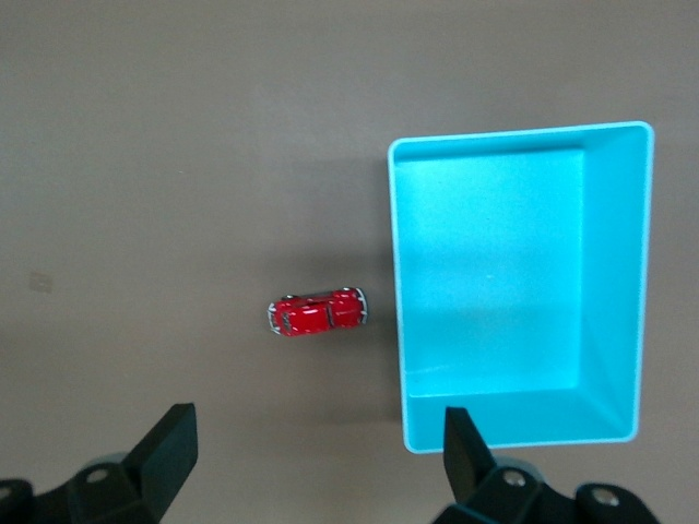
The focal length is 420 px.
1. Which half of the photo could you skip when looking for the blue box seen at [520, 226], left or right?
left
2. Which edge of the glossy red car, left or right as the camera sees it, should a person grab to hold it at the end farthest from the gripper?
left
